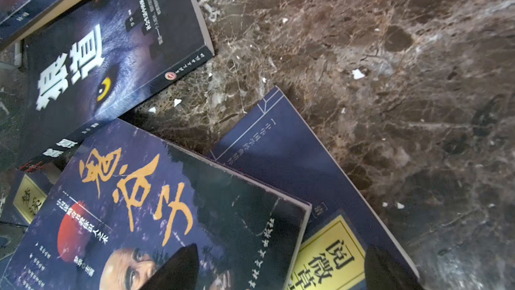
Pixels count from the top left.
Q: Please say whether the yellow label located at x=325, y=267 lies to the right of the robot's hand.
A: yep
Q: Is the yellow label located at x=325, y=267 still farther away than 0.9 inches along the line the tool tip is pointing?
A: nope
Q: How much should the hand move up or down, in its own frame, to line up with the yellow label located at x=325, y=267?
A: 1.0 inches down
